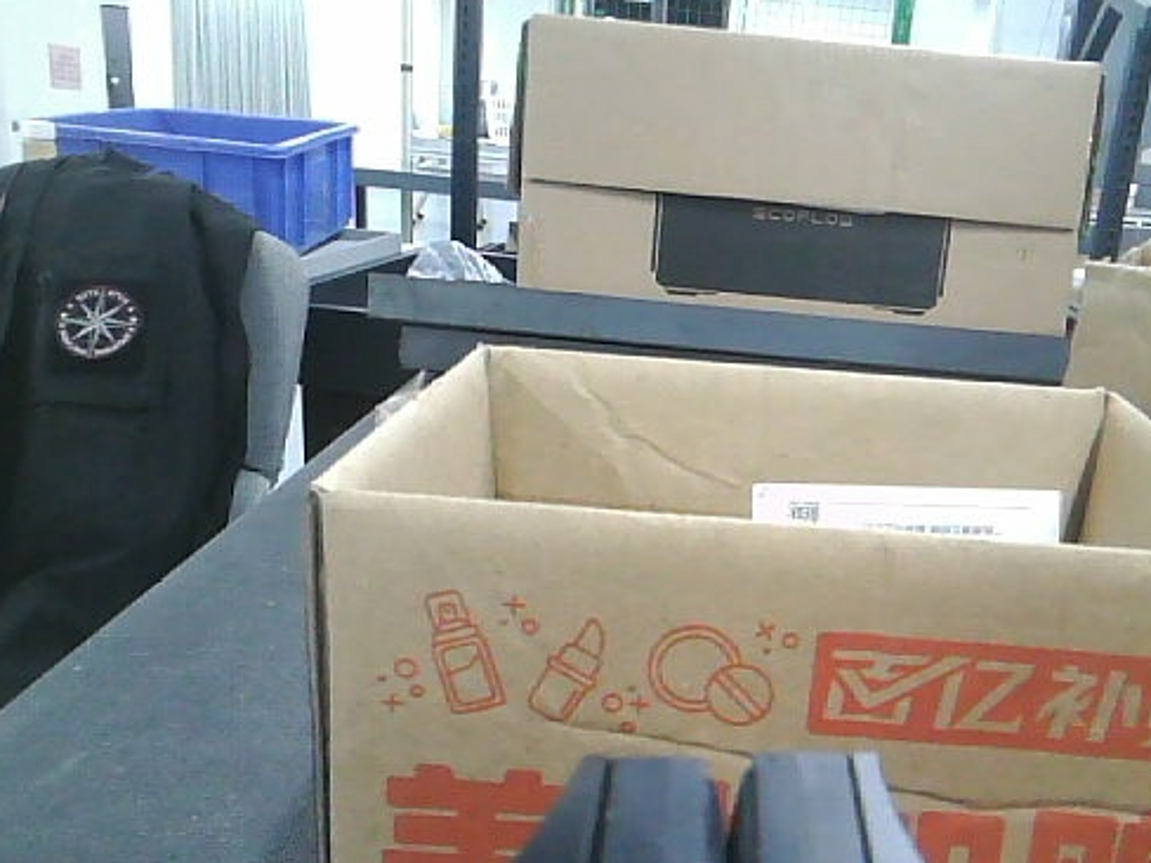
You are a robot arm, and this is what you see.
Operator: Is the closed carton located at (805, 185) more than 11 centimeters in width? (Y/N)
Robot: Y.
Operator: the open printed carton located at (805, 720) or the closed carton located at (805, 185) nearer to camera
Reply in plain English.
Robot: Between the closed carton located at (805, 185) and the open printed carton located at (805, 720), the nearer to the camera turns out to be the open printed carton.
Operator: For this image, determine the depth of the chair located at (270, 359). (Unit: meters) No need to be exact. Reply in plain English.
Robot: The chair located at (270, 359) lies at roughly 1.17 meters from the camera.
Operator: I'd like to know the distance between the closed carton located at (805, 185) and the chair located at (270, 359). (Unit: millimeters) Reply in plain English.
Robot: The Euclidean distance from the closed carton located at (805, 185) to the chair located at (270, 359) measures 598 millimeters.
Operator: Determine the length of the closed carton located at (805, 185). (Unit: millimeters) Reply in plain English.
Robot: Judging from the image, the closed carton located at (805, 185) is about 450 millimeters long.
